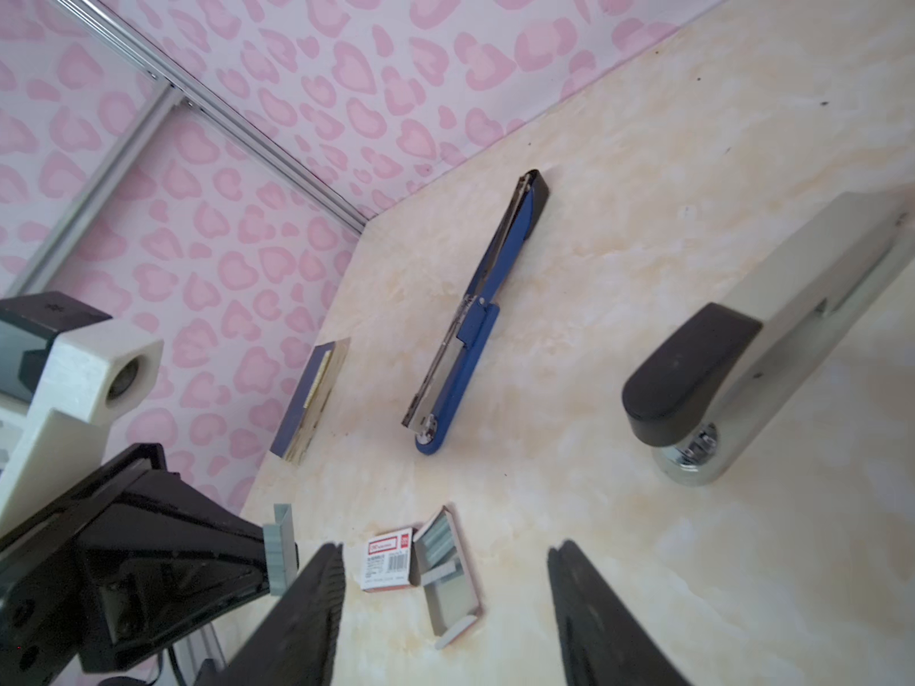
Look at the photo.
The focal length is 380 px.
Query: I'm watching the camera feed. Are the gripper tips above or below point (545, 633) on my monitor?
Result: Above
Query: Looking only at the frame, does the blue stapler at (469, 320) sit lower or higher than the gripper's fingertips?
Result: Higher
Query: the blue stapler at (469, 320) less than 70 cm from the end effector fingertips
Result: Yes
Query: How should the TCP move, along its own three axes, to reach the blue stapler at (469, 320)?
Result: 2.9 cm right, then 6.0 cm down, then 27.9 cm forward
